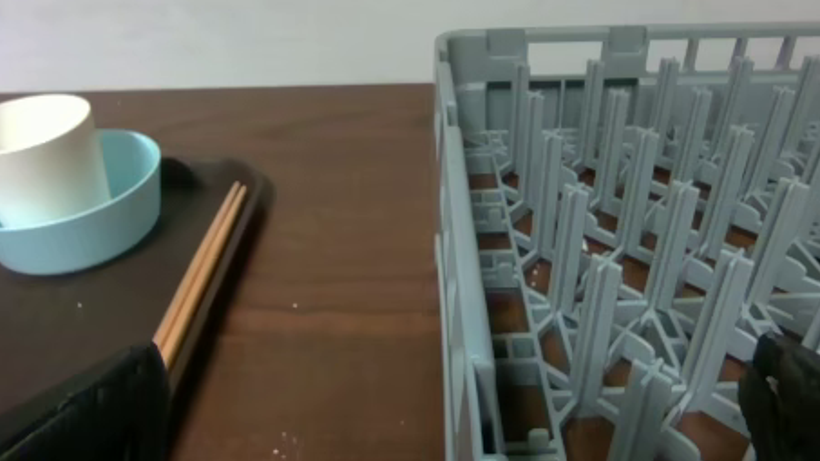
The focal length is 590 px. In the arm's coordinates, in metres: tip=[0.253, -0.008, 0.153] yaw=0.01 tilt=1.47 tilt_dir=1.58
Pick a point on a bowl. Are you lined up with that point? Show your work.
Bowl: pixel (62, 244)
Where the gripper would land if lowered vertically: below the image
Gap right in the image ≈ -0.230 m
Gap up in the image ≈ 0.210 m
Image right, in the arm's axes = (cos(yaw), sin(yaw)) = (cos(0.01), sin(0.01)) = (1.000, 0.010)
Image up, in the arm's axes = (-sin(yaw), cos(yaw)) = (-0.010, 1.000)
Move = gap right × image right + gap up × image up = -0.230 × (1.000, 0.010) + 0.210 × (-0.010, 1.000) = (-0.232, 0.208) m
Target = tip + move = (0.253, -0.008) + (-0.232, 0.208) = (0.021, 0.200) m
Distance to move = √((-0.232)² + 0.208²) = 0.312 m
Lined up (within 0.02 m)? 0.312 ≥ 0.02, so no
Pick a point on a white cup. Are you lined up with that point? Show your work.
White cup: pixel (26, 127)
Where the gripper would land if lowered vertically: below the image
Gap right in the image ≈ -0.263 m
Gap up in the image ≈ 0.261 m
Image right, in the arm's axes = (cos(yaw), sin(yaw)) = (cos(0.01), sin(0.01)) = (1.000, 0.010)
Image up, in the arm's axes = (-sin(yaw), cos(yaw)) = (-0.010, 1.000)
Move = gap right × image right + gap up × image up = -0.263 × (1.000, 0.010) + 0.261 × (-0.010, 1.000) = (-0.266, 0.258) m
Target = tip + move = (0.253, -0.008) + (-0.266, 0.258) = (-0.013, 0.250) m
Distance to move = √((-0.266)² + 0.258²) = 0.371 m
Lined up (within 0.02 m)? 0.371 ≥ 0.02, so no
